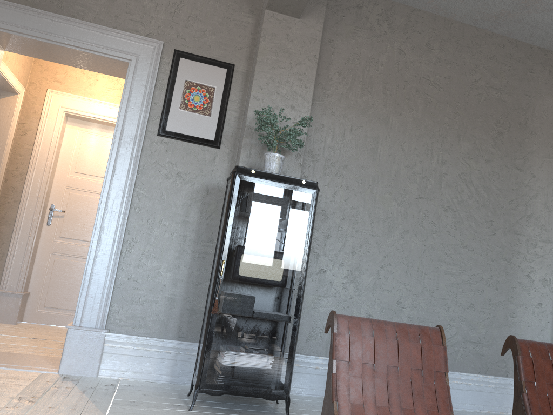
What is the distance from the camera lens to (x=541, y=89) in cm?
444

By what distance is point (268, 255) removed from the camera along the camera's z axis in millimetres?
2962

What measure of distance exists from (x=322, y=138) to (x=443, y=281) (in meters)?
1.55

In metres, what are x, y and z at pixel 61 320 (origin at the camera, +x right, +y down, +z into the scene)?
(-2.44, 1.16, 4.95)

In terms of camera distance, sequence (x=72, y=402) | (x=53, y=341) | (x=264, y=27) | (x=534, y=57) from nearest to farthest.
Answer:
(x=72, y=402), (x=264, y=27), (x=53, y=341), (x=534, y=57)

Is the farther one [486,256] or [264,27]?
[486,256]

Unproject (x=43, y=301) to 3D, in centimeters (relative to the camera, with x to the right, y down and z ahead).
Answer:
(-261, 97, 493)

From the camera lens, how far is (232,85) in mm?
3664

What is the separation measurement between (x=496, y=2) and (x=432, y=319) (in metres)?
2.65

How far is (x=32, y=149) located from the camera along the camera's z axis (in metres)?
4.90

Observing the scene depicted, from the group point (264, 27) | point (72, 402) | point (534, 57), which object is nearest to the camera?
point (72, 402)

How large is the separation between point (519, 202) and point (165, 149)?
10.0ft

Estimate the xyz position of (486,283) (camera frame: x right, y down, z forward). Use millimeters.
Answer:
(1604, 648, 4056)

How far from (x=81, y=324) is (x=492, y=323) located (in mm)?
3199

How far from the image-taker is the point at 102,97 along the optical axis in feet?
16.9

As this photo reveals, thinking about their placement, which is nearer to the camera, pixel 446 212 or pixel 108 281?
pixel 108 281

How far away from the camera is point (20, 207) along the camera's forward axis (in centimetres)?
480

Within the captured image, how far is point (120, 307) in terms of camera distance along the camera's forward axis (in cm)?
328

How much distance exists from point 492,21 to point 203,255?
3197mm

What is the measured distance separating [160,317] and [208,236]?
650mm

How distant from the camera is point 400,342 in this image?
193 cm

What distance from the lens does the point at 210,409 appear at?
282 cm
